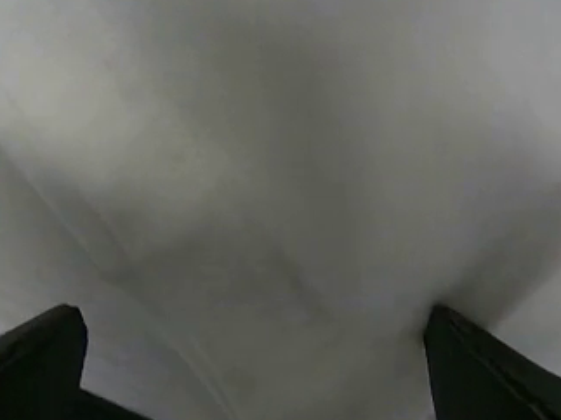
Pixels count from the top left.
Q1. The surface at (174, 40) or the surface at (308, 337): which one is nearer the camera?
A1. The surface at (174, 40)

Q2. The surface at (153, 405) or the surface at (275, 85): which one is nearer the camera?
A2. The surface at (275, 85)

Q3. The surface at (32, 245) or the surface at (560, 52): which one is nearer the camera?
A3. The surface at (560, 52)

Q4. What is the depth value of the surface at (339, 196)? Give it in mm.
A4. 131 millimetres

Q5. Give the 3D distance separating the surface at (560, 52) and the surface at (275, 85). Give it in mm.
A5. 48 millimetres

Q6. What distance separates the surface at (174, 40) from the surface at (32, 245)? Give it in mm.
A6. 57 millimetres

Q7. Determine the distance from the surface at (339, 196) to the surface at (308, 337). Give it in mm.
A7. 37 millimetres

